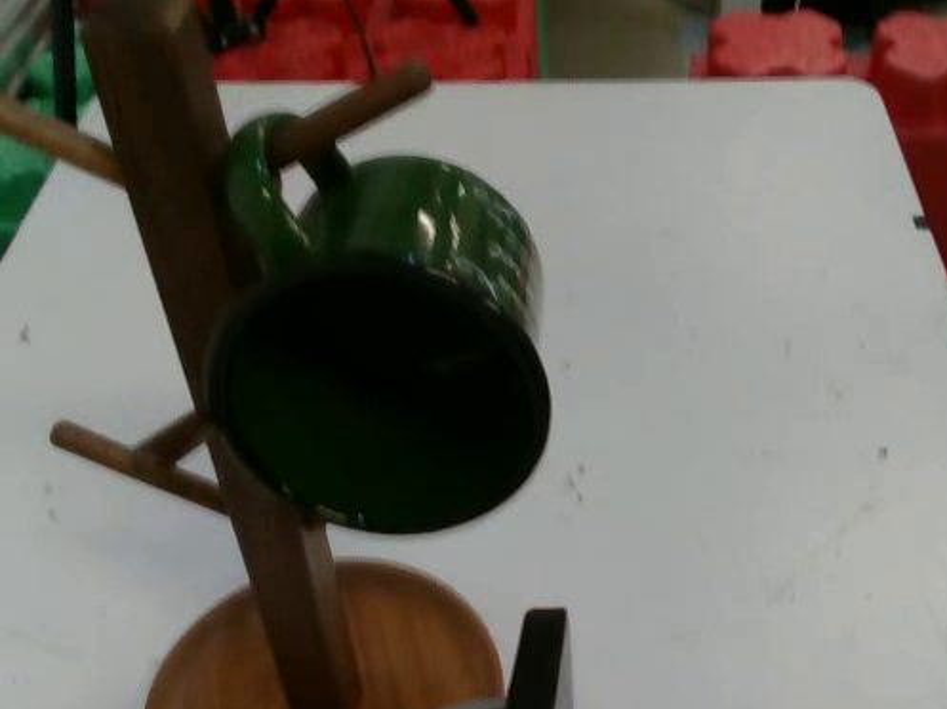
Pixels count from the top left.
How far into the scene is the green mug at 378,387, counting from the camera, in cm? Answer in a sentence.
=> The distance from the camera to the green mug at 378,387 is 35.7 centimeters.
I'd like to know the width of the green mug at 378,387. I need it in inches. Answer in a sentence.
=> The true width of the green mug at 378,387 is 3.0 inches.
